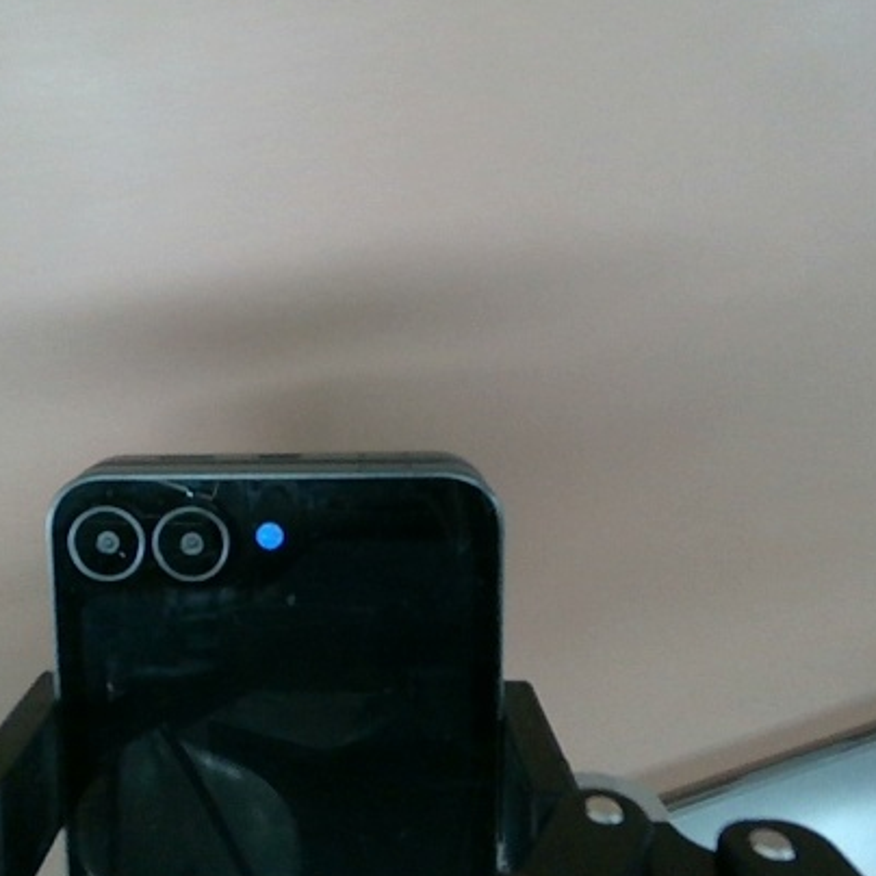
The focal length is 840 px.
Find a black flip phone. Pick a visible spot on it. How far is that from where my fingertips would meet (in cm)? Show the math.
Where the fingertips would meet: pixel (285, 708), depth ≈ 16.4 cm
Black flip phone: pixel (280, 621), depth ≈ 14.9 cm
Ahead = object depth - fingertip depth = 14.9 - 16.4 = -1.5 cm
Right of the fingertips ≈ 0.0 cm
Down from the fingertips ≈ -2.1 cm
Straight-line distance = sqrt(ahead^2 + right^2 + down^2) = sqrt((-1.5)^2 + 0.0^2 + (-2.1)^2) = 2.6 cm
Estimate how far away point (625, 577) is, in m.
0.346
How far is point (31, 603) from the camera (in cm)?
30.5
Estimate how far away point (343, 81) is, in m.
0.285
